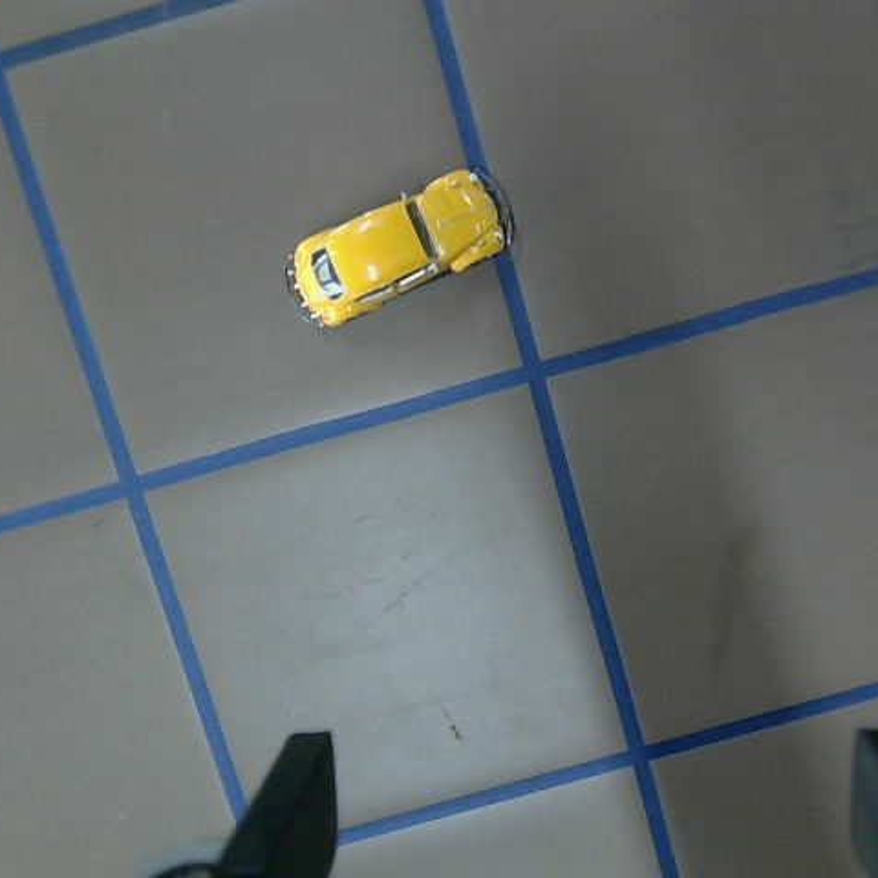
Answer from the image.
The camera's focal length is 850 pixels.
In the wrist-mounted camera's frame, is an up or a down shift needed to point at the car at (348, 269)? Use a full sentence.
For the fingers to point right at the car at (348, 269), the wrist-cam view says move up.
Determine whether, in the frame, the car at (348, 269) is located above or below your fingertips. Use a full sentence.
In the frame, the car at (348, 269) is above the fingertips.
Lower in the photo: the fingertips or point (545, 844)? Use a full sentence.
Point (545, 844) is lower in the photo.
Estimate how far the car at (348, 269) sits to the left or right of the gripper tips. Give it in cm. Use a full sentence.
The lateral shift required before the jaws line up with the car at (348, 269) is 10.8 cm to the left.
